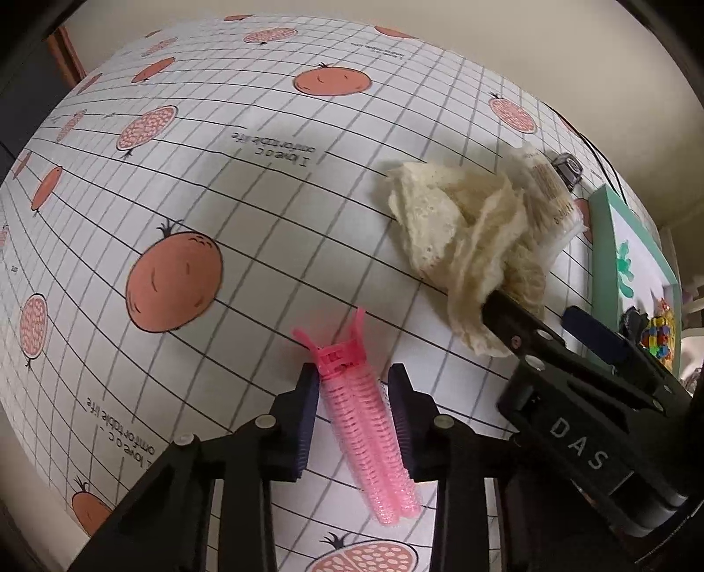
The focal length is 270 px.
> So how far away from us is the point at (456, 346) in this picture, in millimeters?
130
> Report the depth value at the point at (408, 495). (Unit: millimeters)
105
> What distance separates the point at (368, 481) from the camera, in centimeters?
10.4
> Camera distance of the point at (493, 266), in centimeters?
11.5
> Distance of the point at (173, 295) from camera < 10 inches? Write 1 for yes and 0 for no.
1
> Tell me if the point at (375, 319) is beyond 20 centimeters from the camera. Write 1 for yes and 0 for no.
0
